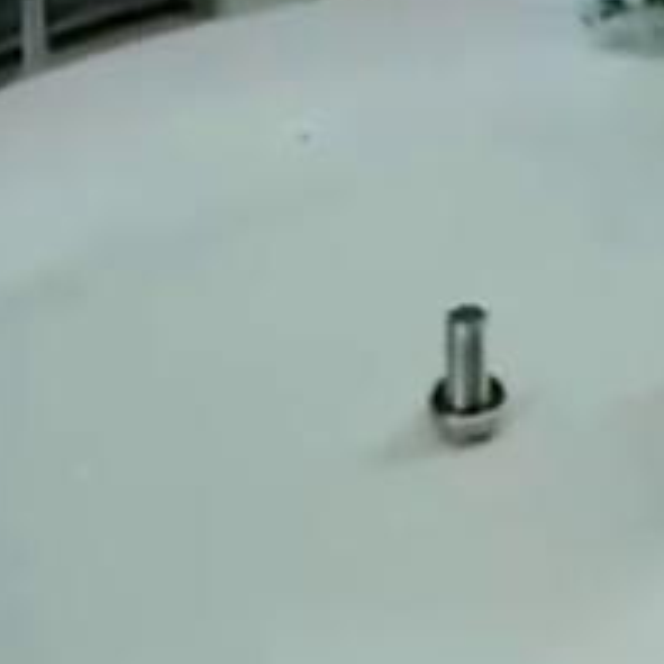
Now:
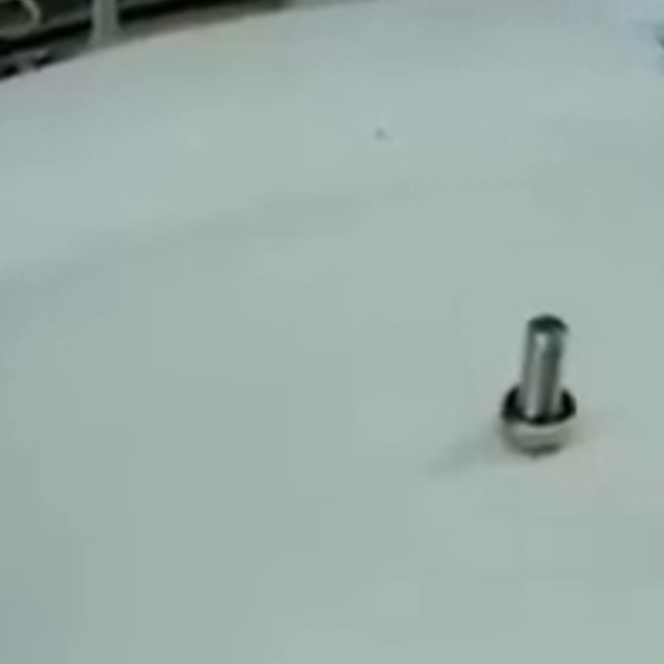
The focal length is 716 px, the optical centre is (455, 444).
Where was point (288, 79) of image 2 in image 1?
[212, 90]
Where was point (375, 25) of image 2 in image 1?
[302, 27]
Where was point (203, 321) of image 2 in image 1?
[139, 341]
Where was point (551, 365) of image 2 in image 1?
[474, 354]
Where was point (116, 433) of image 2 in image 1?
[60, 461]
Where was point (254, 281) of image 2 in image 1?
[186, 296]
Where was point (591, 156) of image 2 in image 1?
[517, 140]
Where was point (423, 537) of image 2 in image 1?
[366, 537]
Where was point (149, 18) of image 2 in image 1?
[79, 41]
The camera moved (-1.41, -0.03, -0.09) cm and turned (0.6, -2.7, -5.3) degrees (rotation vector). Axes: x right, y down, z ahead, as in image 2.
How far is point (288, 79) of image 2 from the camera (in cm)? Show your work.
Same point in image 1: (212, 90)
Lens distortion: too large to triangulate
Depth by eye ≈ 72.8 cm
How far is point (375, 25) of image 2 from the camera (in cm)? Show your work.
Same point in image 1: (302, 27)
Lens distortion: too large to triangulate
Depth by eye ≈ 89.9 cm
